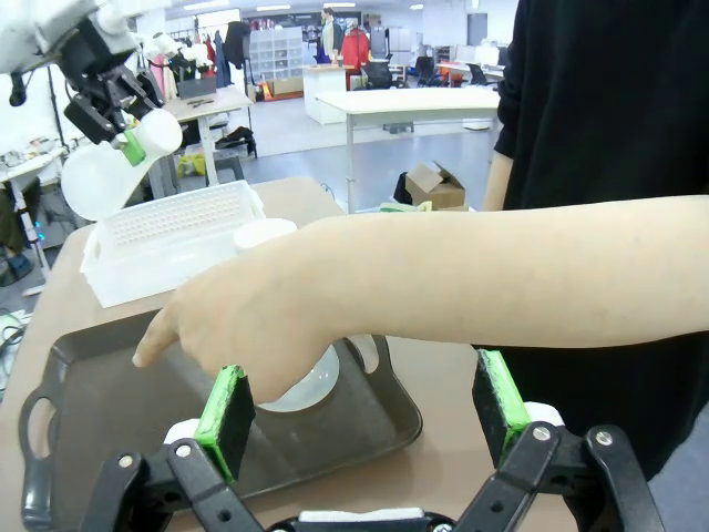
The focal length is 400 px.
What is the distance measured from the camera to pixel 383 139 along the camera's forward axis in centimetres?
460.1

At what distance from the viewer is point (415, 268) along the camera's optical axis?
0.567 ft

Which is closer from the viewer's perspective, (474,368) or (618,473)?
(618,473)

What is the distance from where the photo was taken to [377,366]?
393 mm

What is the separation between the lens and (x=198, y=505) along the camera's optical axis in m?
0.07

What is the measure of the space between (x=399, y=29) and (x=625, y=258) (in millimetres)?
6589

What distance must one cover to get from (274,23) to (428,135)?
9.883ft

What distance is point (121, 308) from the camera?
1.688 ft

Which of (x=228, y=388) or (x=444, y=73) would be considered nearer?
(x=228, y=388)

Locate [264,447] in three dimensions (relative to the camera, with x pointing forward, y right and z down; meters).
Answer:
(0.332, -0.082, 0.153)

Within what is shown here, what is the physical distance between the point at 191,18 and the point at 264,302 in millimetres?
6330

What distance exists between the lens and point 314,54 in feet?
18.25

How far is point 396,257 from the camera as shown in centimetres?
17.5

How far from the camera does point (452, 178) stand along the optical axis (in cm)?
225.4

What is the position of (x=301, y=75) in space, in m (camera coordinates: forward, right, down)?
(5.610, -0.828, -3.065)

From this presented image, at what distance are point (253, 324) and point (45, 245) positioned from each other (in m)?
3.43

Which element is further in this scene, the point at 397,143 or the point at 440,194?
the point at 397,143
